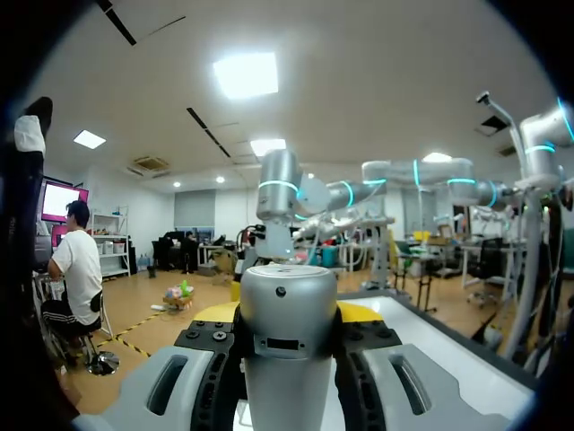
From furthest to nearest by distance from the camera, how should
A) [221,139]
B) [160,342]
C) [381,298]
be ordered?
[221,139], [160,342], [381,298]

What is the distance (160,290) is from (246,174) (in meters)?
3.242

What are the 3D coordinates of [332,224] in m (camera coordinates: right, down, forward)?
(0.379, 0.026, 1.751)

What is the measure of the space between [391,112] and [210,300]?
3871 mm

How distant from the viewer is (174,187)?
4.754 metres

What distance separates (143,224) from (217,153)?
10.127 feet

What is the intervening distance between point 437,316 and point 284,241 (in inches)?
92.97

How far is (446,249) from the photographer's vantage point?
3195 millimetres

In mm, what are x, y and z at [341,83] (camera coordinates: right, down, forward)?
(549, -1533, 1649)

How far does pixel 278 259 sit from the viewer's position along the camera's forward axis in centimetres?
41.2

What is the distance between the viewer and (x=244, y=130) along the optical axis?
2641 mm

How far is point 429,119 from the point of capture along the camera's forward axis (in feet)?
6.423

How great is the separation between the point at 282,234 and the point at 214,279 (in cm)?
411.1

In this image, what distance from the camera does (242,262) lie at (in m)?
0.418

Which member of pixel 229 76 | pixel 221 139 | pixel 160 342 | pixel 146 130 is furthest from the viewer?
pixel 221 139

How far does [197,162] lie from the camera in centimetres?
363.7

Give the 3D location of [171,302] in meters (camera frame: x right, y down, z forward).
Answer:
(-1.615, 1.077, 2.025)

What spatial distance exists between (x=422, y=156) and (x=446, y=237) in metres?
1.837

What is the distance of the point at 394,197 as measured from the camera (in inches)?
167.97

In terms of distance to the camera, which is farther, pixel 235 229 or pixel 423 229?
pixel 235 229

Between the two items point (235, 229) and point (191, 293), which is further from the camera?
point (235, 229)

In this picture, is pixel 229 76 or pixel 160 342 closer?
pixel 160 342

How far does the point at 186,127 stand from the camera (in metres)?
2.254
